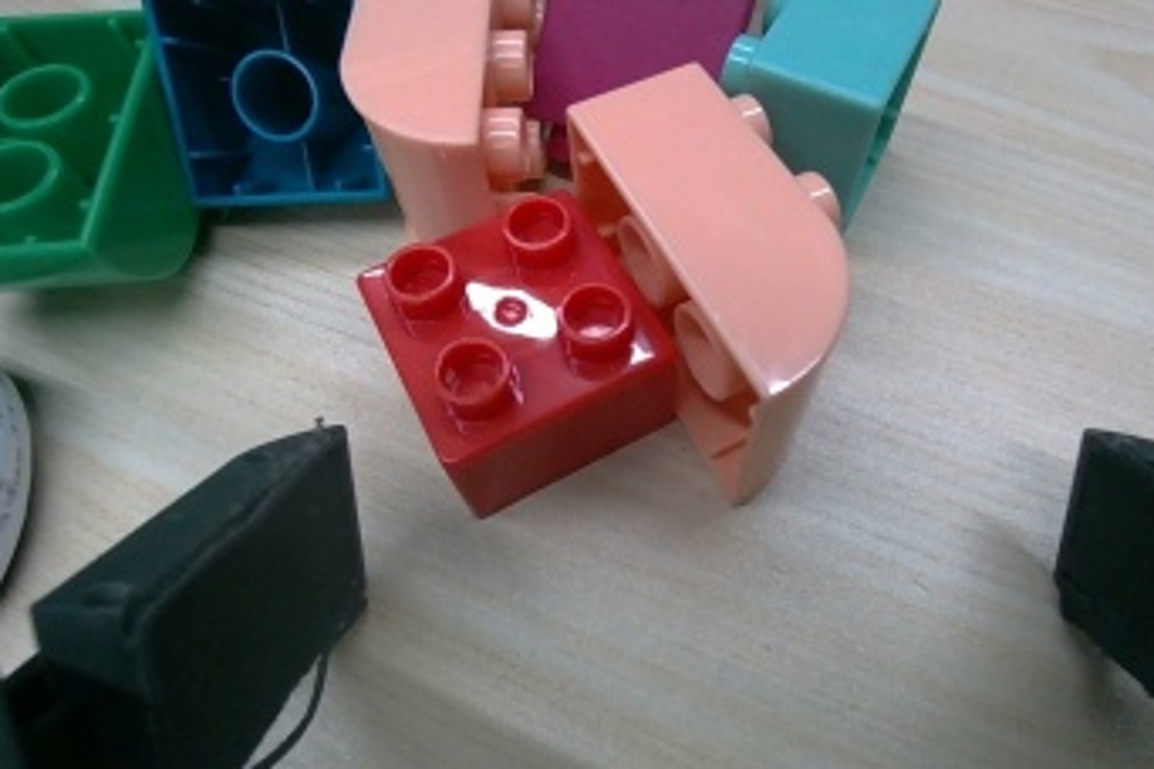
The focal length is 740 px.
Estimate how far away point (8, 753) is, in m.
0.045
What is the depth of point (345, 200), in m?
0.117
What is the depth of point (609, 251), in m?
0.097
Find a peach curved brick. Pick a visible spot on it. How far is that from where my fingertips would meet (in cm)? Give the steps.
Where the fingertips would meet: at (701, 447), depth: about 11.2 cm
Peach curved brick: at (720, 224), depth: about 8.4 cm
Forward = object depth - fingertip depth = 8.4 - 11.2 = -2.8 cm
Right of the fingertips: about 0.0 cm
Down from the fingertips: about -2.7 cm
Straight-line distance = sqrt(forward^2 + right^2 + down^2) = sqrt((-2.8)^2 + 0.0^2 + (-2.7)^2) = 3.9 cm
